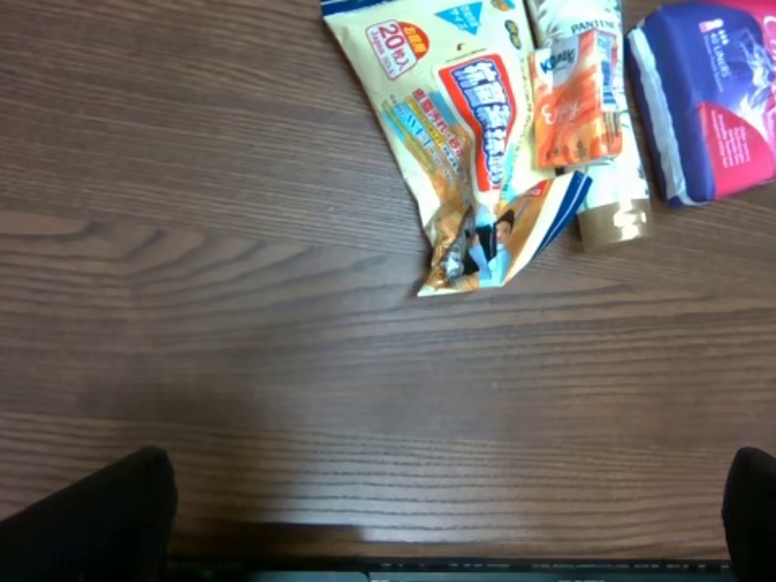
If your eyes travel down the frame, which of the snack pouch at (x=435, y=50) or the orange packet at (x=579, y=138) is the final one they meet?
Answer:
The orange packet.
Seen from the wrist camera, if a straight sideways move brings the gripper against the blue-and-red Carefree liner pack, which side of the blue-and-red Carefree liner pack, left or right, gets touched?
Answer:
Left.
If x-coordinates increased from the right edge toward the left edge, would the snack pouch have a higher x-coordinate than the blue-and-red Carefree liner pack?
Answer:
Yes.
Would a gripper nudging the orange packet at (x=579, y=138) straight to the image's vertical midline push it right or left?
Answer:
Left.
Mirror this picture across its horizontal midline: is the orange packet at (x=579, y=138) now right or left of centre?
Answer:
Right.
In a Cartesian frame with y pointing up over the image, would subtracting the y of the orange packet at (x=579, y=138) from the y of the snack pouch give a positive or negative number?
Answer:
Positive.
